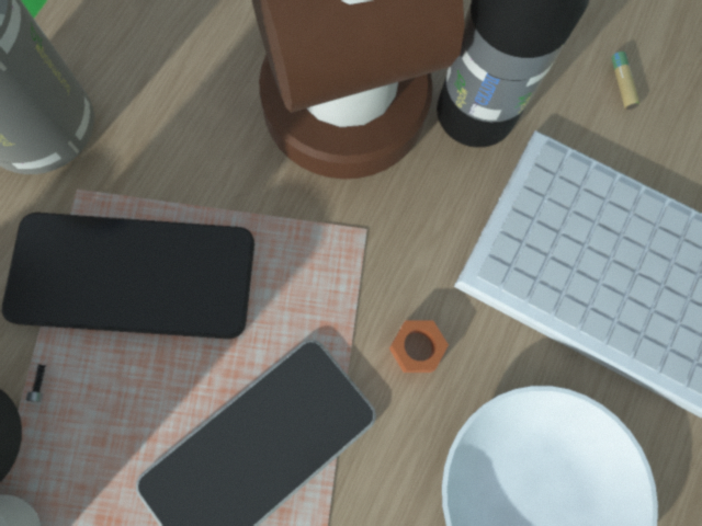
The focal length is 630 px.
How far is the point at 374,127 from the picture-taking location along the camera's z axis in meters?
0.426

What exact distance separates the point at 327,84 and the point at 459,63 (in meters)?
0.100

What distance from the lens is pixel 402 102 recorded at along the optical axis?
0.432 metres

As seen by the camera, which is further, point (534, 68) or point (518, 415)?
point (518, 415)

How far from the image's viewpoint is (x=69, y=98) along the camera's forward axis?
40.8cm

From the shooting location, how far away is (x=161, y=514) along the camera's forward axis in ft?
1.252

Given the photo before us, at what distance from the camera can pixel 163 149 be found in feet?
1.490

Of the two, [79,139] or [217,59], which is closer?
[79,139]

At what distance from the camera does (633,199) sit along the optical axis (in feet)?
1.441

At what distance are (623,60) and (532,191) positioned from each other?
0.134m

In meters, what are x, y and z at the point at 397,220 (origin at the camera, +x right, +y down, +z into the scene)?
(0.033, -0.030, 0.447)

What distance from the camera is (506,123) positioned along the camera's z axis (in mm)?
432

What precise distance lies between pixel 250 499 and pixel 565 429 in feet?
0.669

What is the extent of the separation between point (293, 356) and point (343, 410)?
0.047 m

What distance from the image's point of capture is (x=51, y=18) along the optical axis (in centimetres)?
47.9

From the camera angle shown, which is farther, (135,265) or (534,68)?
(135,265)

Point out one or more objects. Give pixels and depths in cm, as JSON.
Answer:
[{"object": "battery", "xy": [625, 80], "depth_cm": 47.2}, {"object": "bolt", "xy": [36, 388], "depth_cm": 40.0}, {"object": "phone", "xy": [259, 445], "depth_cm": 39.4}]

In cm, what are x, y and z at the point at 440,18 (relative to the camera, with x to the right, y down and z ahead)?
(4.7, -12.9, 33.3)
